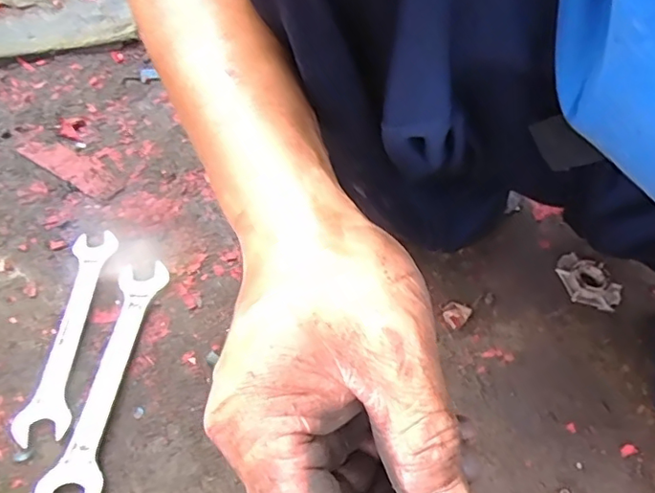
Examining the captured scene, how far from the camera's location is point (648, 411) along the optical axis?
1.584ft

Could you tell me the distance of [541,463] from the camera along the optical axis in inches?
17.81

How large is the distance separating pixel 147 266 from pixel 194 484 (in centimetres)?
21.1

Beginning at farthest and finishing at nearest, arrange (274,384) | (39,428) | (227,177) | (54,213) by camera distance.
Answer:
(54,213), (39,428), (227,177), (274,384)

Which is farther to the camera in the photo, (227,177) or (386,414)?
(227,177)

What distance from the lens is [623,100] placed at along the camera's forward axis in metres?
0.18

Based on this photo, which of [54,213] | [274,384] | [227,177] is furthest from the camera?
[54,213]

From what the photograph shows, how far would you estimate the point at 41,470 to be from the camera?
42.9 cm

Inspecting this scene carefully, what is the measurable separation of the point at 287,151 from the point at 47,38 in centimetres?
66.5

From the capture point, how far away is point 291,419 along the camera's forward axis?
0.512 ft

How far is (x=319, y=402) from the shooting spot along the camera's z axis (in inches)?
6.30

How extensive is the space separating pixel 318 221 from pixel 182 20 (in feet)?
0.40

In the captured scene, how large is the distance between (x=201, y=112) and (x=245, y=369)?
114 mm

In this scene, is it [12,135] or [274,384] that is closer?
[274,384]

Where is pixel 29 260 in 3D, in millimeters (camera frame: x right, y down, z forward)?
(-287, 14, 535)

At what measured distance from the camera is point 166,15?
249 millimetres

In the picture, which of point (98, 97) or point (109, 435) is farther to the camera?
point (98, 97)

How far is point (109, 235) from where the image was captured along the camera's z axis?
547 millimetres

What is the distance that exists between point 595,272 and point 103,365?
0.46 meters

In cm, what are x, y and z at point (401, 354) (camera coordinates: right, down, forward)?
(2.1, 3.1, 16.0)

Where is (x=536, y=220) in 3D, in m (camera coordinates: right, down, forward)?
(0.224, -0.028, 0.601)

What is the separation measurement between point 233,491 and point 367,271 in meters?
0.32

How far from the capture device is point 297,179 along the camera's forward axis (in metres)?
0.20
